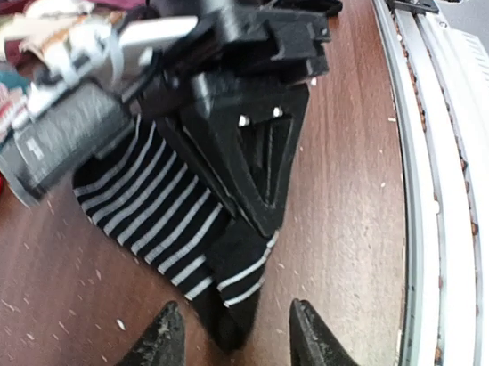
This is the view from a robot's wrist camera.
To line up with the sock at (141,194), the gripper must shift left.
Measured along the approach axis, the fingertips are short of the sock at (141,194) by 9 cm.
